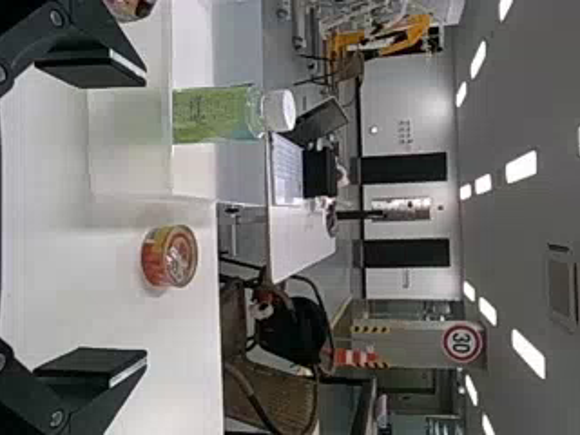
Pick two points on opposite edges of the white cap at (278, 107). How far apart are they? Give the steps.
Physical size ≈ 4.1 cm
Edge pixels: (276, 90), (281, 132)
Apparent size = √((281 - 276)² + (132 - 90)²) = 42 px
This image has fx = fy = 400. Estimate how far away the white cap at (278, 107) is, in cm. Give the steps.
Distance = focal length × physical size / apparent size = 400 × 4.1 / 42 = 39.0 cm
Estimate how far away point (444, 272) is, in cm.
672.5
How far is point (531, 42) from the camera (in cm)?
421.8
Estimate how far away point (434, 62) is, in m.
6.727
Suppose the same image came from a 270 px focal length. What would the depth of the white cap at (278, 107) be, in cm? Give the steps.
Distance = focal length × physical size / apparent size = 270 × 4.1 / 42 = 26.4 cm
